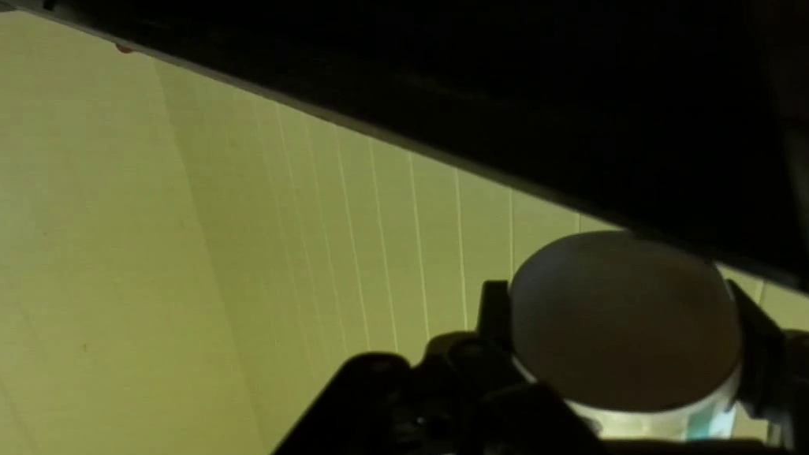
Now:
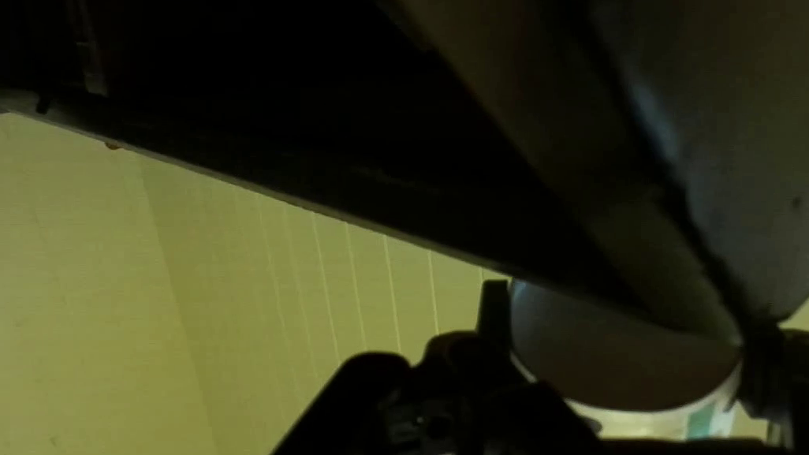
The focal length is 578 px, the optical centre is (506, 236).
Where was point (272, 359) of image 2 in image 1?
[293, 279]
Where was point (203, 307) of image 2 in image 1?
[224, 224]
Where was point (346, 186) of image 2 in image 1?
[390, 99]
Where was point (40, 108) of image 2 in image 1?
[47, 4]
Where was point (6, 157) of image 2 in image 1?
[23, 61]
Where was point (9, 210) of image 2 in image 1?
[29, 118]
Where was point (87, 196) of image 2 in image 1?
[106, 106]
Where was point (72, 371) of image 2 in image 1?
[98, 280]
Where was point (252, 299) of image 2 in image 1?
[273, 219]
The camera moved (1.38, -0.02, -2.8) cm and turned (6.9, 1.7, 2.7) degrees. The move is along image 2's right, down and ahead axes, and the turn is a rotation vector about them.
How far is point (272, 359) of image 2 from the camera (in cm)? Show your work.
Same point in image 1: (293, 279)
Lens distortion: small
Corrected for the turn = (293, 279) rotated by (-6.9, -1.7, -2.7) degrees = (273, 362)
Disparity in y = 362 - 359 = 3 px, too small to triangulate
Estimated depth ~ 106.0 cm
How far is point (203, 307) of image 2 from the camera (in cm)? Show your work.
Same point in image 1: (224, 224)
Lens distortion: small
Corrected for the turn = (224, 224) rotated by (-6.9, -1.7, -2.7) degrees = (202, 308)
Disparity in x = 202 - 203 = -1 px, too small to triangulate
Estimated depth ~ 122.2 cm
